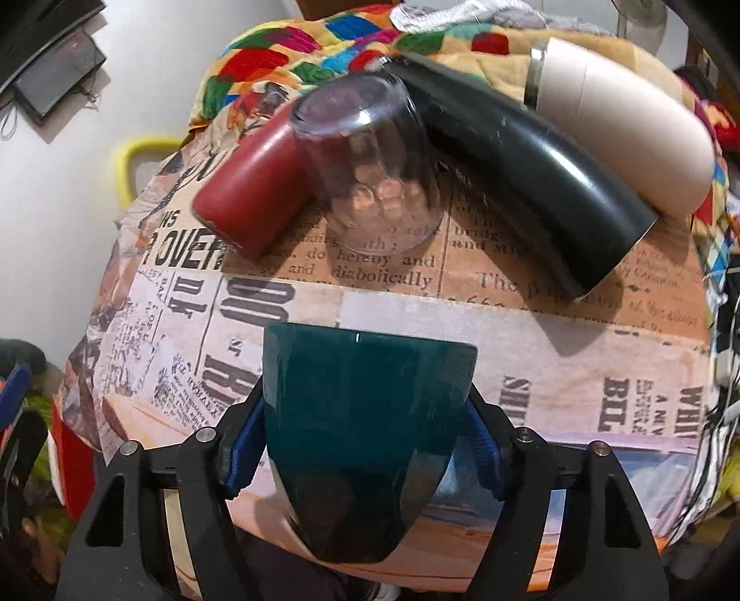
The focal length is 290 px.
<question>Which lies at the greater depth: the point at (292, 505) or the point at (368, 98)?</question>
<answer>The point at (368, 98)</answer>
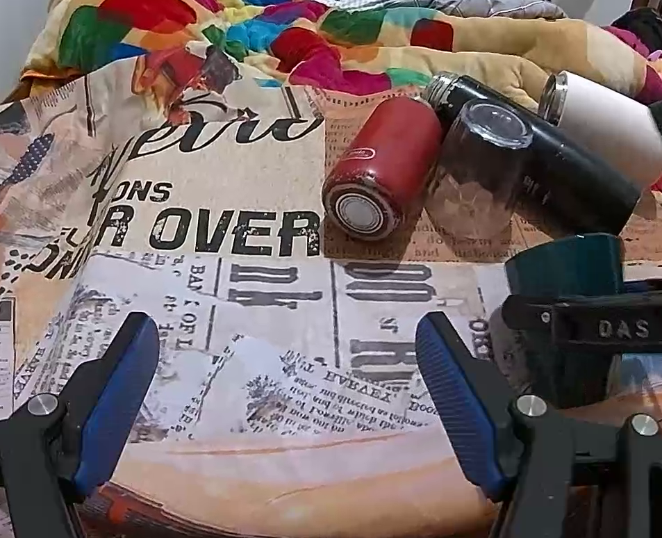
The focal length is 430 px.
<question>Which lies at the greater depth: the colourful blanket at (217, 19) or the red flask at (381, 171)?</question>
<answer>The colourful blanket</answer>
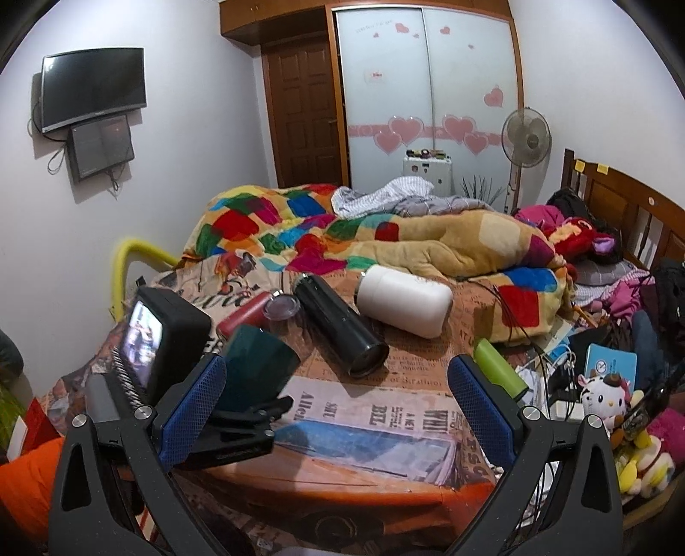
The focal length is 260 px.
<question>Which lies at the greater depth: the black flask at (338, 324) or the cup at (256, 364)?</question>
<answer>The black flask</answer>
